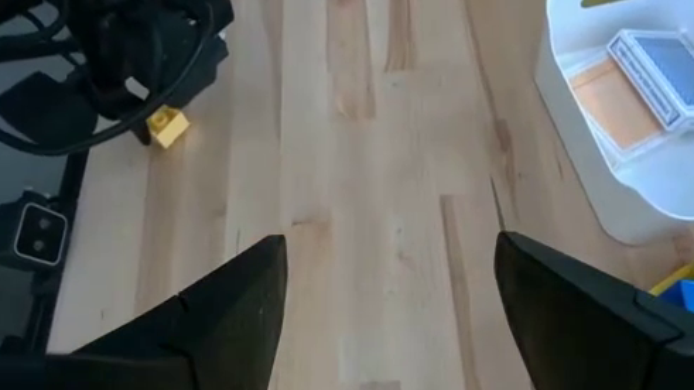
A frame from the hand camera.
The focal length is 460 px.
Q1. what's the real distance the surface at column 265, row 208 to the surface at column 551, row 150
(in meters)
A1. 0.243

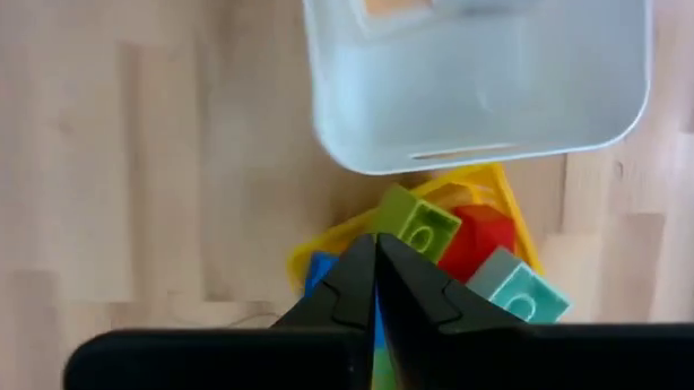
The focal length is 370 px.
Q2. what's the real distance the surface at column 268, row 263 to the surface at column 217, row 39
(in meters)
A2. 0.136

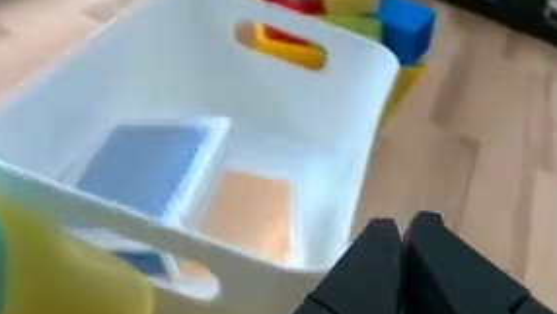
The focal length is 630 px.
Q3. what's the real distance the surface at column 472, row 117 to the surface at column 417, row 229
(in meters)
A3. 0.414

